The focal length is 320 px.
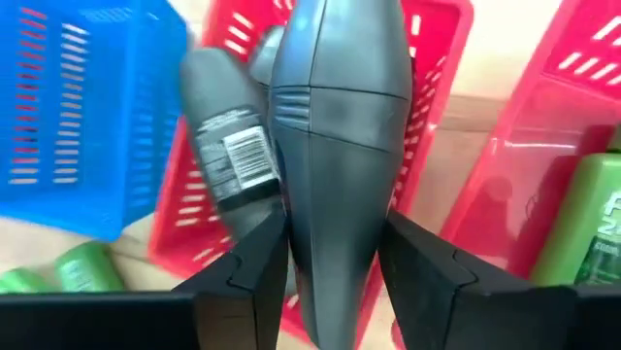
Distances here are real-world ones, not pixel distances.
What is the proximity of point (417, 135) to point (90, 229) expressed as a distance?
0.176 metres

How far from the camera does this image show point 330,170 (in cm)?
7.5

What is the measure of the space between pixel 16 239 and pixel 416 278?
0.355 metres

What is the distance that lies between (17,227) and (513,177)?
38.8cm

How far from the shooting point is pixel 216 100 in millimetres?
131

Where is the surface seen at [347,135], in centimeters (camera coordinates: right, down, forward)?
(0.9, -0.9, 7.3)

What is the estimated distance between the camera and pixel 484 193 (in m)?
0.166

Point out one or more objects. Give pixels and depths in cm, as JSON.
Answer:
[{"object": "grey tube", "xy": [334, 146], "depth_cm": 7.4}, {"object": "red basket", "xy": [426, 58], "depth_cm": 14.8}, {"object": "green tube", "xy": [582, 228], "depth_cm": 13.2}]

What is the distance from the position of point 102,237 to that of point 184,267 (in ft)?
0.173

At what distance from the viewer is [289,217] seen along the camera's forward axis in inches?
3.48

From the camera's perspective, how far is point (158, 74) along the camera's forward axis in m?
0.183

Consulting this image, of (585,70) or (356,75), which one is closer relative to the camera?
(356,75)

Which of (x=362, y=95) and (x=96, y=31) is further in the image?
(x=96, y=31)

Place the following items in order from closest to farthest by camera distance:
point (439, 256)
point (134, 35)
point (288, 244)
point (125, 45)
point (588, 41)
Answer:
1. point (439, 256)
2. point (288, 244)
3. point (588, 41)
4. point (134, 35)
5. point (125, 45)

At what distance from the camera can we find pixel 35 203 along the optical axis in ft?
0.666

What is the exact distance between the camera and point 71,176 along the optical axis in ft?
0.778

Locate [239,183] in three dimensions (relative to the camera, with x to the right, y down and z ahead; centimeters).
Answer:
(-2.9, 0.4, 13.1)

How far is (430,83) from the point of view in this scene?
0.452 feet
